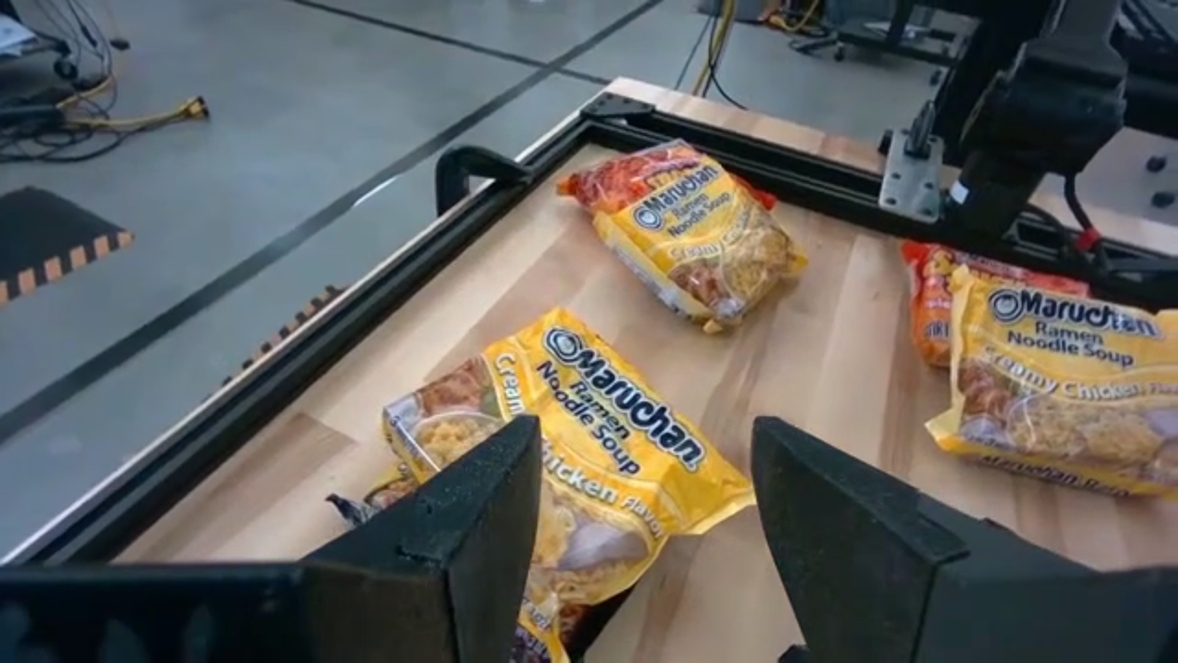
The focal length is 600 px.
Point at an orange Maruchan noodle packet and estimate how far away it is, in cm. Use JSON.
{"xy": [685, 223], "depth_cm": 42.3}
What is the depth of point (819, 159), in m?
0.587
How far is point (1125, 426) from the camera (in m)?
0.329
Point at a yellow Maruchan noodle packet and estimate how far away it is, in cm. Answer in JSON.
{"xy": [1061, 415], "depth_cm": 33.4}
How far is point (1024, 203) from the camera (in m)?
0.472
